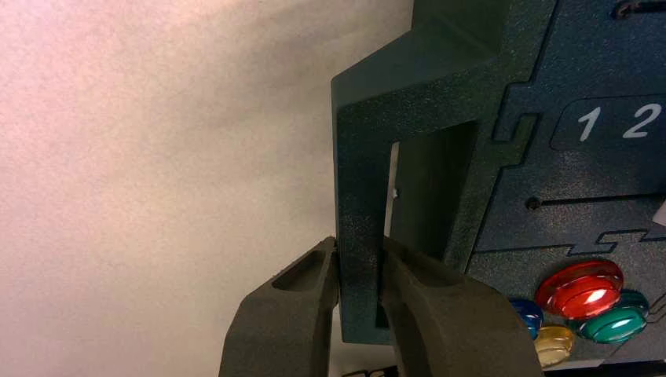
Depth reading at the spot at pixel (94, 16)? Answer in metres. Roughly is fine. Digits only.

0.14

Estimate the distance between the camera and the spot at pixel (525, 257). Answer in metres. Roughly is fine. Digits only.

0.13

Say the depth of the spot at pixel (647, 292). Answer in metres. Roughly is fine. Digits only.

0.15

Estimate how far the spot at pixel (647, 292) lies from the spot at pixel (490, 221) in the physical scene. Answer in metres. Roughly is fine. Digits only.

0.10

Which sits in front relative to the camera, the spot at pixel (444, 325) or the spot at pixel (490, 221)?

spot at pixel (444, 325)

